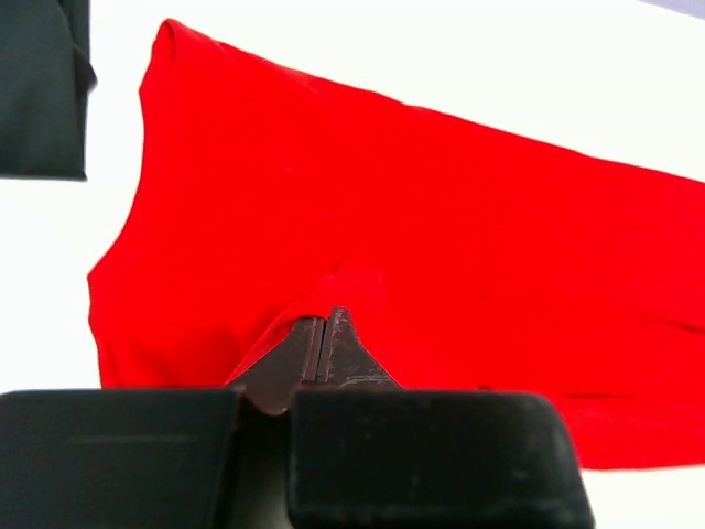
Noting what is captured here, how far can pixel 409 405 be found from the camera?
0.034m

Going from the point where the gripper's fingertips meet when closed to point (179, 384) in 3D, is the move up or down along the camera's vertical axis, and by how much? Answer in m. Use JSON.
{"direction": "down", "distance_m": 0.058}

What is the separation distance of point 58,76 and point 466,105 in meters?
0.278

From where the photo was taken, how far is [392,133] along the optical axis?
317 mm

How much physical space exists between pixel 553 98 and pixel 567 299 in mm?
163

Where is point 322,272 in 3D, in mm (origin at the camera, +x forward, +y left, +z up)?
(306, 15, -3)

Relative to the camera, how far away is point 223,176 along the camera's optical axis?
29.4 cm

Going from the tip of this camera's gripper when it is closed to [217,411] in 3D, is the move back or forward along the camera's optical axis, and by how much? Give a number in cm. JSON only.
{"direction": "back", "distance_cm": 11.1}

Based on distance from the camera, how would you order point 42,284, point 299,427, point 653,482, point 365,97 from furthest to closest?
point 653,482
point 365,97
point 42,284
point 299,427

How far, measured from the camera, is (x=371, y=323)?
28.9 cm

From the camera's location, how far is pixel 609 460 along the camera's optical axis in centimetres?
33.4

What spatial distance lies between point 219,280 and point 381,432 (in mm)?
274

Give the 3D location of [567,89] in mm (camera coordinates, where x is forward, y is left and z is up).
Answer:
(353, -184, 147)

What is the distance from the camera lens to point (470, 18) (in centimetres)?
33.8

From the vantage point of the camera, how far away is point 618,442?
0.333 m

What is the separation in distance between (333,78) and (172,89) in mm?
111

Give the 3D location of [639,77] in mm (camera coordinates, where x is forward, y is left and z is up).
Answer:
(370, -255, 165)

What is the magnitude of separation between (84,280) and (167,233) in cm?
5.9

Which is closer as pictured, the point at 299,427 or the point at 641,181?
the point at 299,427

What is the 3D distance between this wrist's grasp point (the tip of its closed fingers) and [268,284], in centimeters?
15.7

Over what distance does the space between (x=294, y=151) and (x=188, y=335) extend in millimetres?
144

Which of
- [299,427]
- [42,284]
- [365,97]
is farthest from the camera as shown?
[365,97]

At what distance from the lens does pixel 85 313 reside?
272mm

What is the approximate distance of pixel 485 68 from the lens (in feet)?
1.110

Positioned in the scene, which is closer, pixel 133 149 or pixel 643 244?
pixel 133 149

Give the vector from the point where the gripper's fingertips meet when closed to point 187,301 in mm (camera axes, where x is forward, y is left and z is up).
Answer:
(137, 98, -5)

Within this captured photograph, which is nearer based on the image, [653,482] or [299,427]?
[299,427]
